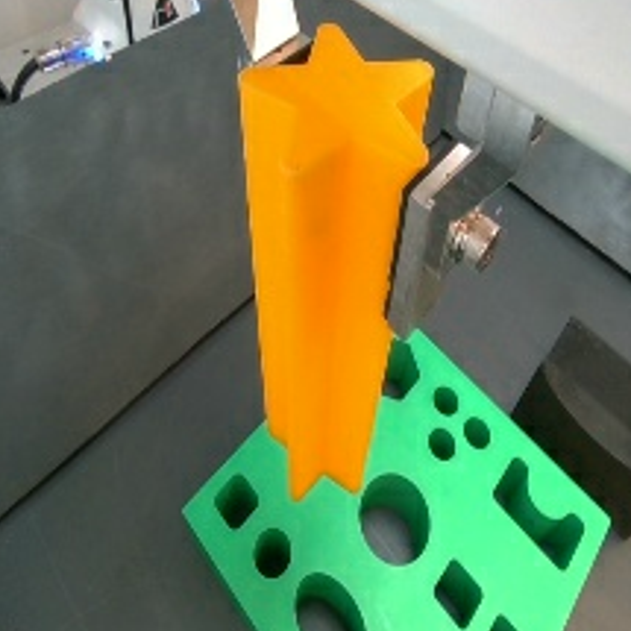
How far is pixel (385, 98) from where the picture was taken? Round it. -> 13 centimeters
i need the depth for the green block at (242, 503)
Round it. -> 38 centimeters
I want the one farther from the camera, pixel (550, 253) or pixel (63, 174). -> Pixel (550, 253)
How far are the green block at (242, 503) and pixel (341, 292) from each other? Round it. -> 27 centimeters
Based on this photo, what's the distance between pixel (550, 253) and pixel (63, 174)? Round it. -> 53 centimeters
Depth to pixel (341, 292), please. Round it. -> 15 centimeters
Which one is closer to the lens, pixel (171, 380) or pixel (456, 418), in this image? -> Pixel (456, 418)
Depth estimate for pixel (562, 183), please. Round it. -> 57 centimeters
